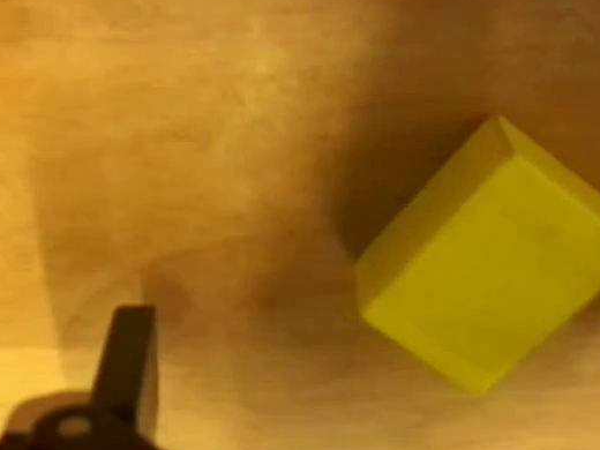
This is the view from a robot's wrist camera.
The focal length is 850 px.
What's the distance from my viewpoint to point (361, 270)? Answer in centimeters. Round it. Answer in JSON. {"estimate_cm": 16}
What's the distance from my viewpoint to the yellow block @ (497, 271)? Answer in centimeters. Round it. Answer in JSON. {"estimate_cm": 14}
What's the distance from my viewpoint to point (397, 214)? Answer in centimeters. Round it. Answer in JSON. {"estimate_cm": 16}
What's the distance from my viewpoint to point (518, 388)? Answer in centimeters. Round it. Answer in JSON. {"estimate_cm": 18}
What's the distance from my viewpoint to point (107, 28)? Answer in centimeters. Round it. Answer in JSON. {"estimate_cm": 15}
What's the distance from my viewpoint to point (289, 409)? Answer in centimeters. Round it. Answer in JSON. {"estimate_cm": 18}
